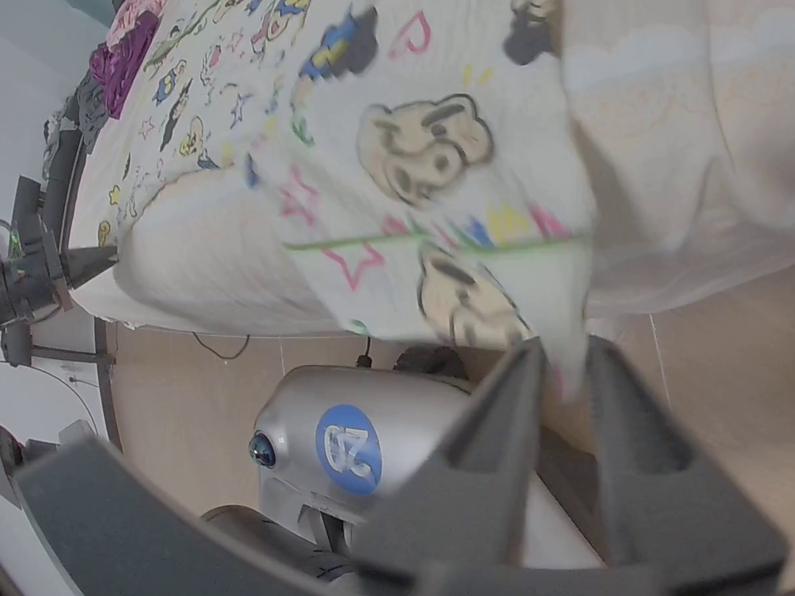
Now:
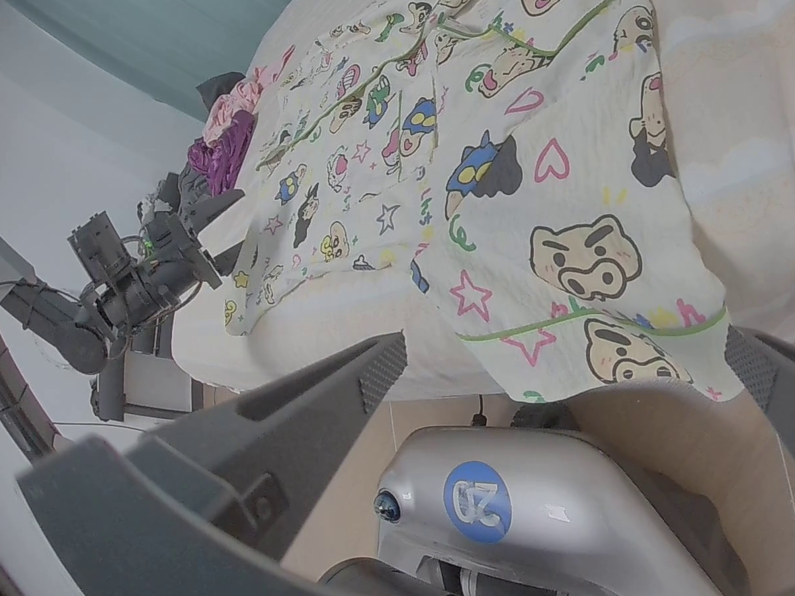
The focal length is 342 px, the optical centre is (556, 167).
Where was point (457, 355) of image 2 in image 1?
[290, 273]
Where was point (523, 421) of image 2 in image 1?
[407, 364]
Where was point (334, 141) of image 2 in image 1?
[214, 32]
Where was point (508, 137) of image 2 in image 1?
[370, 9]
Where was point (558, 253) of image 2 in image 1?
[387, 133]
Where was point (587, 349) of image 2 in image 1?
[420, 282]
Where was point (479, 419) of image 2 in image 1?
[364, 361]
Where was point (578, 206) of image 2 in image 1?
[428, 84]
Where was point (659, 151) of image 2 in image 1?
[540, 23]
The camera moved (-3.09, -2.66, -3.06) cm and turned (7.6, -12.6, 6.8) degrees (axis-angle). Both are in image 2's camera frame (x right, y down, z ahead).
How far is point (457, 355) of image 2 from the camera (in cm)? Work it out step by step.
In image 1: (290, 273)
Lens distortion: too large to triangulate
Estimated depth ≈ 18.2 cm
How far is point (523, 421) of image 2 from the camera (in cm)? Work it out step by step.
In image 1: (407, 364)
Lens distortion: too large to triangulate
Estimated depth ≈ 41.2 cm
